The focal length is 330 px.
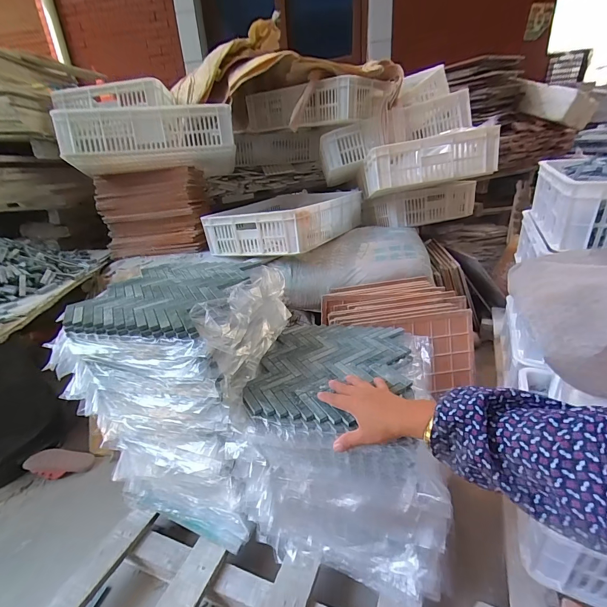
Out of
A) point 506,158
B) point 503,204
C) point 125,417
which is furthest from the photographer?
point 503,204

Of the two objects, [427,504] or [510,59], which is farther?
[510,59]

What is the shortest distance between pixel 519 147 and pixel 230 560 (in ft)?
6.173

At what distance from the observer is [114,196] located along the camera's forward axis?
1.043 metres

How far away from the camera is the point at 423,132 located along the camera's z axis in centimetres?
134.8

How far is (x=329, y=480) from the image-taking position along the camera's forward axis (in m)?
0.469

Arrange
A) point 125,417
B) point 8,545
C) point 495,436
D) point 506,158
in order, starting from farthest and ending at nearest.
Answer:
point 506,158 → point 8,545 → point 125,417 → point 495,436

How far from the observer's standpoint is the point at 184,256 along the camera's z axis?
3.711ft

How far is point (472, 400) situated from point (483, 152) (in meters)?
1.003

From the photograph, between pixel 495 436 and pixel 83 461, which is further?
pixel 83 461

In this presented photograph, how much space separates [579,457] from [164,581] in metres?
0.728

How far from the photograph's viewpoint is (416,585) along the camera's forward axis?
470 mm

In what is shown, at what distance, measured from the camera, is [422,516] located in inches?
17.21

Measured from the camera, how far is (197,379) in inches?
18.06

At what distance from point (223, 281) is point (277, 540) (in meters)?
0.476

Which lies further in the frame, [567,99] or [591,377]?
[567,99]

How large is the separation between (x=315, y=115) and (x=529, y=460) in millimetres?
1275

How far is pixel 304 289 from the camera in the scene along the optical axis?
3.372 feet

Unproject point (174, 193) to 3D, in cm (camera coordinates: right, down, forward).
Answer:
(-41.2, -35.3, 106.2)

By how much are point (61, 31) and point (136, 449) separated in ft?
8.009

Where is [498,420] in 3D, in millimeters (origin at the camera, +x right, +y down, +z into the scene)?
(192, 115, 327)

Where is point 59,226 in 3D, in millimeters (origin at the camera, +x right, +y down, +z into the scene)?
(-890, -281, 1212)

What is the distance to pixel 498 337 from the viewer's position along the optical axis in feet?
3.616
